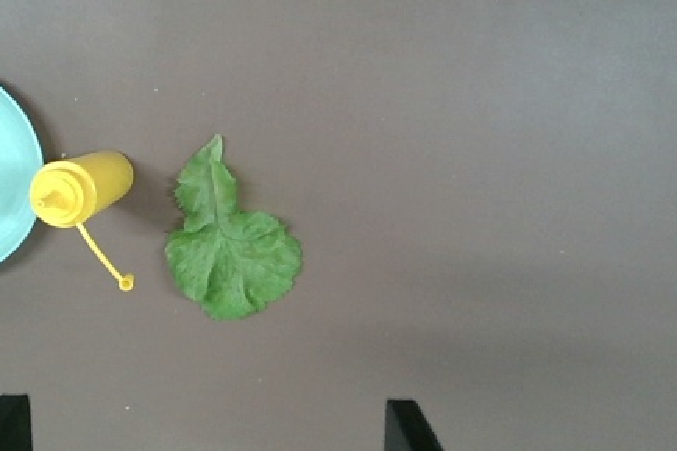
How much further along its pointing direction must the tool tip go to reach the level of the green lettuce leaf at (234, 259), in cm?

About 39.4 centimeters

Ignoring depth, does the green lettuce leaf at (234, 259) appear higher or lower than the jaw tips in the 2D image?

Higher

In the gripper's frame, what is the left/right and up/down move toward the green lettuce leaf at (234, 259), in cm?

0.3 centimeters left / 4.8 centimeters down

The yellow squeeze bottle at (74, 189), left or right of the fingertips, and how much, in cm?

10.9 centimeters left

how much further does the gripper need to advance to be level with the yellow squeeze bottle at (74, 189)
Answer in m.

About 0.254 meters

